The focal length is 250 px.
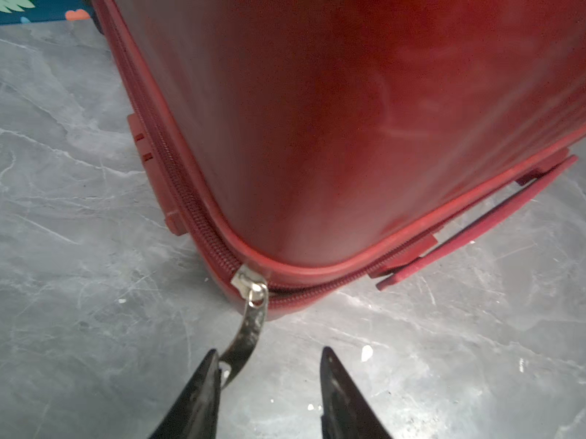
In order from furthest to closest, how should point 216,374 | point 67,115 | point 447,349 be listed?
point 67,115 > point 447,349 > point 216,374

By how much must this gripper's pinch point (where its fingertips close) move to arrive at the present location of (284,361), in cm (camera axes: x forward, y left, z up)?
(10.4, -0.1, -5.7)

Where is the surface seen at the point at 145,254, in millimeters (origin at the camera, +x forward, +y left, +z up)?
(212, 136, -30)

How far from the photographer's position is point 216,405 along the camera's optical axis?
81 mm

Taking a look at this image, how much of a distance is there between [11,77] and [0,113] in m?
0.058

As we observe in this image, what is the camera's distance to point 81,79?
287mm

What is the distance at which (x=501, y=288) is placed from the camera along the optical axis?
0.891ft

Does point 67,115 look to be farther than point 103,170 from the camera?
Yes

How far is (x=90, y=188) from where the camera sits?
229 mm

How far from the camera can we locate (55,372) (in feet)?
0.533

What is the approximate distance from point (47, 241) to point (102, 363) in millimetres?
117

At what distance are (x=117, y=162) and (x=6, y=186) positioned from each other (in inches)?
3.89

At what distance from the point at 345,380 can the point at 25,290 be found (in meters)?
0.258

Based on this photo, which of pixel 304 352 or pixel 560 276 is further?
pixel 560 276

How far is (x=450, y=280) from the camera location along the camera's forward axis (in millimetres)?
263

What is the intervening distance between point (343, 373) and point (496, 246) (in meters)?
0.306

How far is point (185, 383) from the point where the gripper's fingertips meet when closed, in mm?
128

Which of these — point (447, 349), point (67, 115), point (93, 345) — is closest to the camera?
point (93, 345)

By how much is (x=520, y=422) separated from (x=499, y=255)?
5.77 inches

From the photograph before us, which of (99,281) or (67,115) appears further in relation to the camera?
(67,115)

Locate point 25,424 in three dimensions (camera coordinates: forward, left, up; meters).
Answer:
(0.147, 0.181, -0.130)

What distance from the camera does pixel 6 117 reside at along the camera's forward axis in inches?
9.61

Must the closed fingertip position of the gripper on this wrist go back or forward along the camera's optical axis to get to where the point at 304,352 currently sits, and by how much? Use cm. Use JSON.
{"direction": "forward", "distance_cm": 11.1}

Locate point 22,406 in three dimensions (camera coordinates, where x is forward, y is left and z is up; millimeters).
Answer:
(151, 187, -121)

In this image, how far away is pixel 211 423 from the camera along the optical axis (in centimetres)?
7.9

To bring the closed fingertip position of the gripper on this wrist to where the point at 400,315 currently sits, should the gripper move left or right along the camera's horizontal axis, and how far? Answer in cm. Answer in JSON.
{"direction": "right", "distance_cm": 10.7}

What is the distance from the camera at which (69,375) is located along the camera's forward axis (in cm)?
16.4
